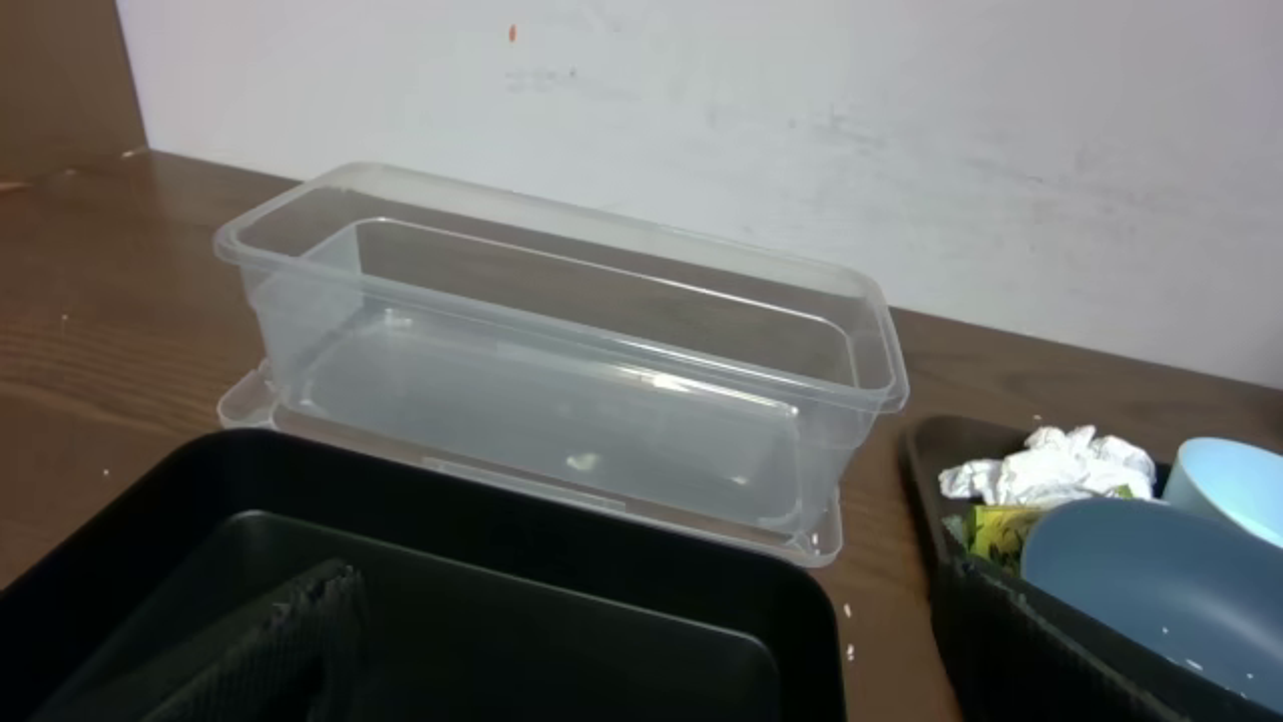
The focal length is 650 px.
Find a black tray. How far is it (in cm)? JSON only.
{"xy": [558, 612], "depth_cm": 27.6}
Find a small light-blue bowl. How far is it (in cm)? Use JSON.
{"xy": [1227, 474], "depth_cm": 38.2}
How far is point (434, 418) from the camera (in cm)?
33.3
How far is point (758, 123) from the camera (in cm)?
54.6
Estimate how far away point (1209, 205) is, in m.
0.538
